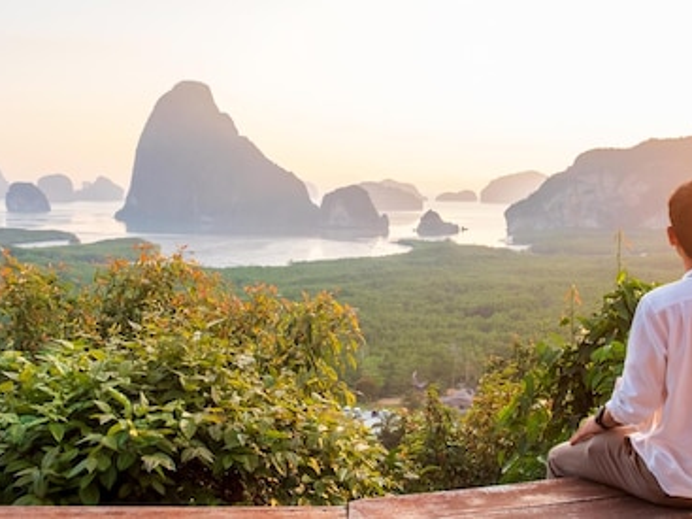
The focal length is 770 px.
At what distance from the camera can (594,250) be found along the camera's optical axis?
5714 centimetres

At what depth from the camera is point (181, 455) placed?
1.49m

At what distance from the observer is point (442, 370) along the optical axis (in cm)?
2249

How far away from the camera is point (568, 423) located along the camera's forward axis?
7.78 ft

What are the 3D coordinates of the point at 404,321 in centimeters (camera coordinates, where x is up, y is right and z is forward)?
(-253, 238, 3113)

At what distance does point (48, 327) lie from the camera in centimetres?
317

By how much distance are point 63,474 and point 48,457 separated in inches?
1.7

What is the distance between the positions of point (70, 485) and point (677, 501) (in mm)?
1148

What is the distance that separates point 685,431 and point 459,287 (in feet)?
133

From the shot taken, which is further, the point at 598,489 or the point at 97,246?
the point at 97,246

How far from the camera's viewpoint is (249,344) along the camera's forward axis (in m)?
2.65

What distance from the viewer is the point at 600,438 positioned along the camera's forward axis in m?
1.54

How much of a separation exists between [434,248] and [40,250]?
97.2 ft

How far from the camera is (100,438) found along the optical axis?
1.43 meters

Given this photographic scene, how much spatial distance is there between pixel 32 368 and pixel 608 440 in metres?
1.24

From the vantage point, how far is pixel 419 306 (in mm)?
35754

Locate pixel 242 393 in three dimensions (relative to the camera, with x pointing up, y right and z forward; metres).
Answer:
(-0.30, -0.23, 1.73)

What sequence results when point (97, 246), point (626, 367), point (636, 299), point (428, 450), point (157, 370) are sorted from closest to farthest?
1. point (626, 367)
2. point (157, 370)
3. point (636, 299)
4. point (428, 450)
5. point (97, 246)

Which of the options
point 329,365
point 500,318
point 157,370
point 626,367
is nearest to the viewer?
point 626,367

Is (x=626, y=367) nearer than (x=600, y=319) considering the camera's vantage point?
Yes

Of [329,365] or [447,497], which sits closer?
[447,497]

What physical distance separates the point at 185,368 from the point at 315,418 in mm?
322

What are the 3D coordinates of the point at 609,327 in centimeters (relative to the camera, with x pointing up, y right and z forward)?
(-20, 78, 226)
